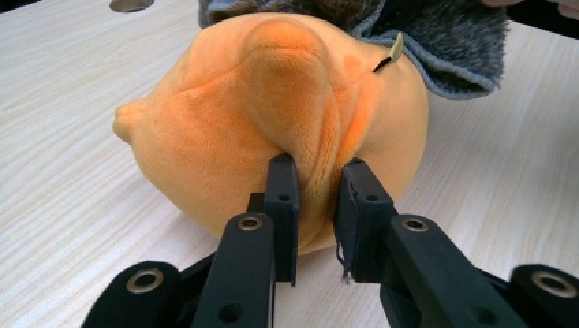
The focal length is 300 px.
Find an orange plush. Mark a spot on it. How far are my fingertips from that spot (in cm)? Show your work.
Where the fingertips would meet: at (316, 180), depth ≈ 11.2 cm
Orange plush: at (272, 90), depth ≈ 8.9 cm
Ahead = object depth - fingertip depth = 8.9 - 11.2 = -2.3 cm
Right of the fingertips ≈ -1.5 cm
Down from the fingertips ≈ -2.8 cm
Distance = sqrt(ahead^2 + right^2 + down^2) = sqrt((-2.3)^2 + (-1.5)^2 + (-2.8)^2) = 3.9 cm
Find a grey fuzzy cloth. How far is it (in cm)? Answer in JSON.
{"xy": [452, 30], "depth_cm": 14.7}
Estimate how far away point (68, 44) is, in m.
0.287
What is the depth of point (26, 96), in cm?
23.8
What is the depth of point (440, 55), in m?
0.153
